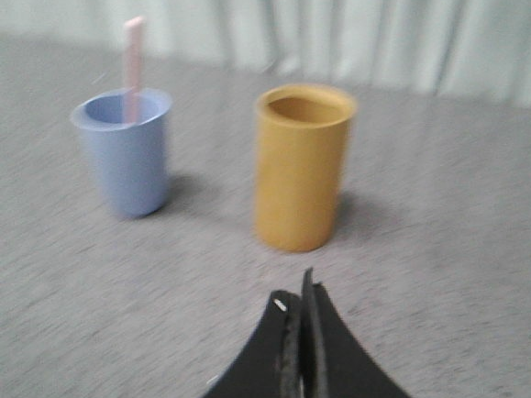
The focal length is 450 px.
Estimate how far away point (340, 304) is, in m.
0.37
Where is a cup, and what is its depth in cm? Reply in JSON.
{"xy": [306, 186], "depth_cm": 38.1}
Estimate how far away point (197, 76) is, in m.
0.77
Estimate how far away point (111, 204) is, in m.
0.45
